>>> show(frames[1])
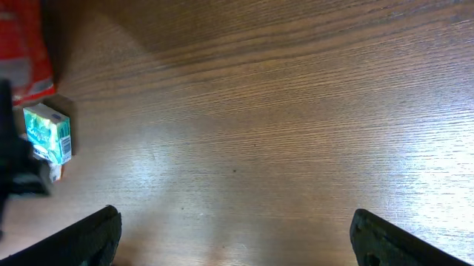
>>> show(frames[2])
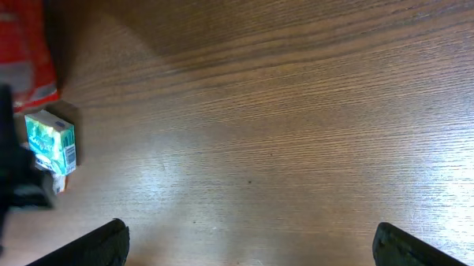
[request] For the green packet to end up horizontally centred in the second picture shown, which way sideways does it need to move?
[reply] right
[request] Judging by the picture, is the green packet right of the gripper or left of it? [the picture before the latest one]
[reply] left
